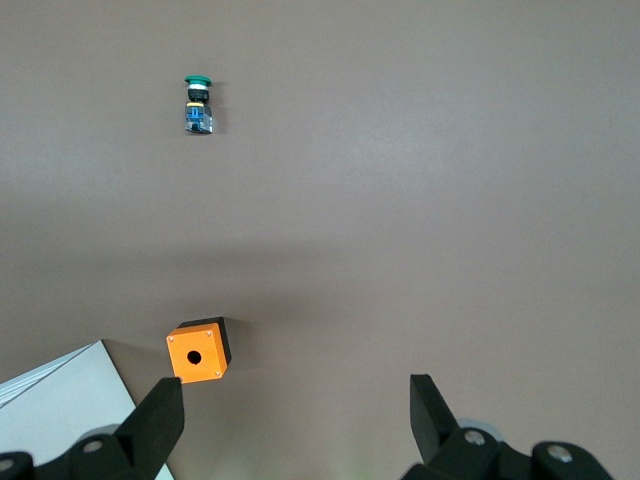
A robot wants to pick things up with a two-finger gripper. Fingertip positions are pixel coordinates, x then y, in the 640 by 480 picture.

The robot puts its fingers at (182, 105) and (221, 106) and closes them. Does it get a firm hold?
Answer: Yes

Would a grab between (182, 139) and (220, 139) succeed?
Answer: No

